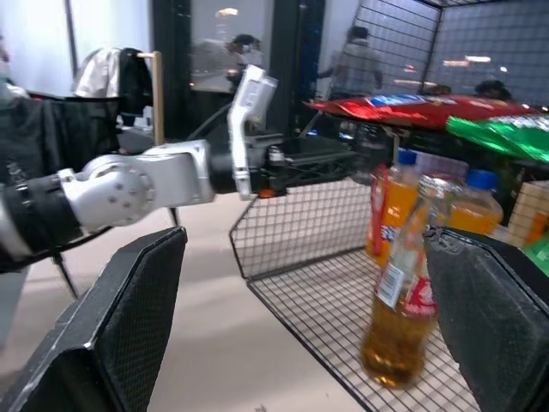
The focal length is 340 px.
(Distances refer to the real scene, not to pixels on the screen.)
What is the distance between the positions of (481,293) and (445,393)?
27.4 centimetres

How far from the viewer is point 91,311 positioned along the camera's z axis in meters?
0.06

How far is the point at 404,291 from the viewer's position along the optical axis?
25.6 centimetres

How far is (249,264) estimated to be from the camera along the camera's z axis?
0.43 meters

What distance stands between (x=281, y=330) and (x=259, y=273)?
0.10 m

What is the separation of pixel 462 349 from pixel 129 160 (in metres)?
0.27

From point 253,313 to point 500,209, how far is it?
0.28m

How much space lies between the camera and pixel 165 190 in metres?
0.29

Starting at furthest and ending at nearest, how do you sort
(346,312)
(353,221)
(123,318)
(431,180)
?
(353,221)
(346,312)
(431,180)
(123,318)

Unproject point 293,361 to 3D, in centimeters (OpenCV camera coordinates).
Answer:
(2.1, 13.8, 29.8)

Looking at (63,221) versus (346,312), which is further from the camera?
(346,312)

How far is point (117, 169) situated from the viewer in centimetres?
26.8

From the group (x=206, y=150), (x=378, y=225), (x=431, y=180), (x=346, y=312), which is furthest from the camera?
(x=378, y=225)

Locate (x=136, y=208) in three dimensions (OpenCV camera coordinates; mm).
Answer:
(-110, 2, 278)

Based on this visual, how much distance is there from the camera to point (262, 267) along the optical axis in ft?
1.41

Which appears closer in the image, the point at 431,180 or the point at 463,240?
the point at 463,240

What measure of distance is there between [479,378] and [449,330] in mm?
14

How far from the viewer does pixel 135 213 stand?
0.28 metres

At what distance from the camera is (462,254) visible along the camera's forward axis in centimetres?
7.9

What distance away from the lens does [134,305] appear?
0.07m

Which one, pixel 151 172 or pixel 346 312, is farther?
pixel 346 312

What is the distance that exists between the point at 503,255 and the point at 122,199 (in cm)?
26.0

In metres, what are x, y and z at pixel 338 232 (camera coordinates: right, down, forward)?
(0.107, 0.041, 0.527)
